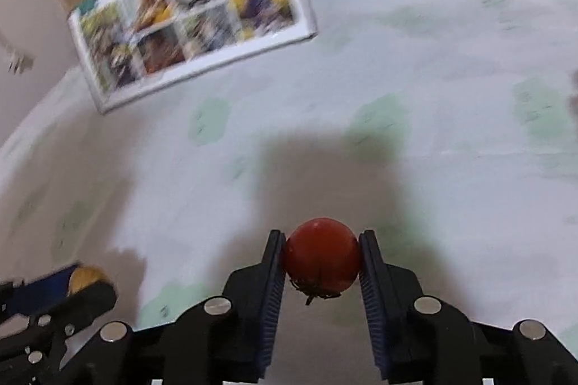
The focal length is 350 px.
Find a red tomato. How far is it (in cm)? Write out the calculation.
Position in the image: (321, 256)
Edge pixels: (292, 284), (353, 232)
Size in pixels = sqrt((353 - 292)**2 + (284 - 232)**2) = 80 px
True size ~ 2.7 cm
Depth = focal length * true size / size in pixels = 350 * 2.7 / 80 = 11.8 cm
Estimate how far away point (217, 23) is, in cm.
36.5
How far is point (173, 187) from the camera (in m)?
0.251
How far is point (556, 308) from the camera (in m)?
0.123
